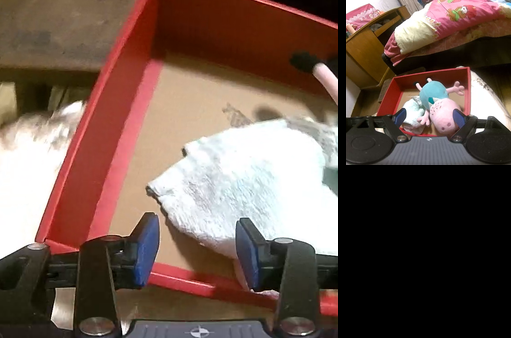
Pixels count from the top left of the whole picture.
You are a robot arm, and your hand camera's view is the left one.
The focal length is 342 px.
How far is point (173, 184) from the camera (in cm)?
20.4
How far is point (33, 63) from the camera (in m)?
0.25
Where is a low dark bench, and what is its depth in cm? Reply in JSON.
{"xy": [55, 22], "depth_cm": 27.4}
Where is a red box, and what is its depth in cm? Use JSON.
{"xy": [103, 113], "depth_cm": 18.0}
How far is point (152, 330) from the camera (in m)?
0.06
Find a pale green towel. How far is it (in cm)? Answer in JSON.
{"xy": [246, 175], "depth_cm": 18.9}
